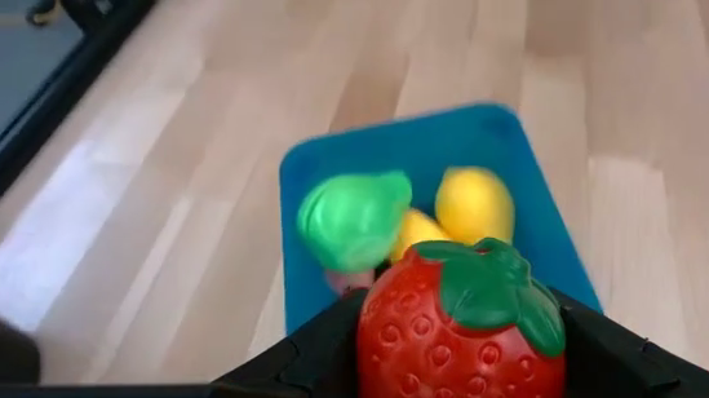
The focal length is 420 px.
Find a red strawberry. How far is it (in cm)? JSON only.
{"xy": [461, 330], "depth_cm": 7.1}
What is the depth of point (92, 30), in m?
0.41
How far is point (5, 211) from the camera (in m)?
0.31
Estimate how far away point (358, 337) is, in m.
0.08
